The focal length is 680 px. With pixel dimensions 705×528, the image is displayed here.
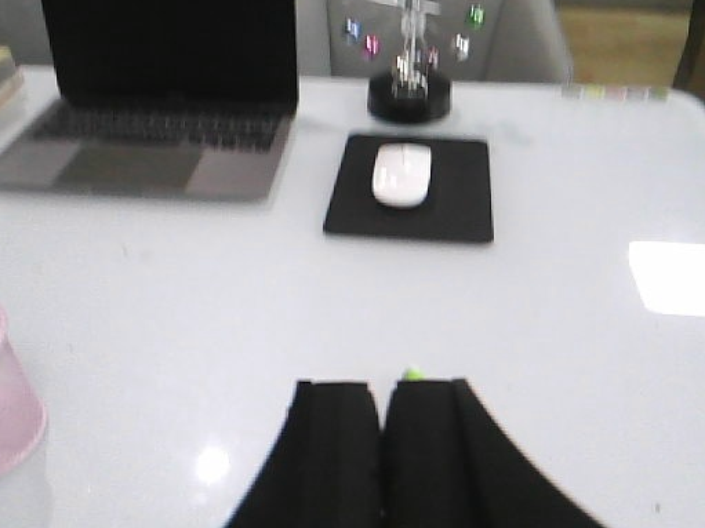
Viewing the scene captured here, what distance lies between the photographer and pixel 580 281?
1.924 feet

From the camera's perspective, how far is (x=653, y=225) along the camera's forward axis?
645 millimetres

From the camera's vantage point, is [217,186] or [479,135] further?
[479,135]

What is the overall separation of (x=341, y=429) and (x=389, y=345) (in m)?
0.44

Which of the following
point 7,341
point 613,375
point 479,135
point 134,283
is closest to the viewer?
point 7,341

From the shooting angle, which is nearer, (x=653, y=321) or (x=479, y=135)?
(x=653, y=321)

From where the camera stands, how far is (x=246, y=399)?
1.634ft

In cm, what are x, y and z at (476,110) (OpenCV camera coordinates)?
(15.2, -18.8, 82.6)

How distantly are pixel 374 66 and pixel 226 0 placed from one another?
0.32 metres

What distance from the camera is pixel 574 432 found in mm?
472

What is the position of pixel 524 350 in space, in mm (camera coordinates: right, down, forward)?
(135, 68, 529)

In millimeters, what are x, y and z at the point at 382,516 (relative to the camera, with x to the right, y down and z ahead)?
(4, 32, 87)

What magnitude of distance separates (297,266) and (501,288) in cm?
18.0

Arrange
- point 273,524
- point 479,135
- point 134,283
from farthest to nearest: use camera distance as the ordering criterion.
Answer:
point 479,135 → point 134,283 → point 273,524

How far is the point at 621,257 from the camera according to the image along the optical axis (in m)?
0.61

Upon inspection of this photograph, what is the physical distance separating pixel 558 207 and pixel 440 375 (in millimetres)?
251

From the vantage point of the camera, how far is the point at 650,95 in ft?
2.79

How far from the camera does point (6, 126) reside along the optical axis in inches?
31.70

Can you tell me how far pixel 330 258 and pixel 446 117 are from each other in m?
0.30

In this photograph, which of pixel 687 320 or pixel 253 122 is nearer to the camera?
pixel 687 320

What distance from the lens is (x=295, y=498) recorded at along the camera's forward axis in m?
0.09

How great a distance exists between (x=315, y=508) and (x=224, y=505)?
38.2 cm

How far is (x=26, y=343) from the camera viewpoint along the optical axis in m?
0.54
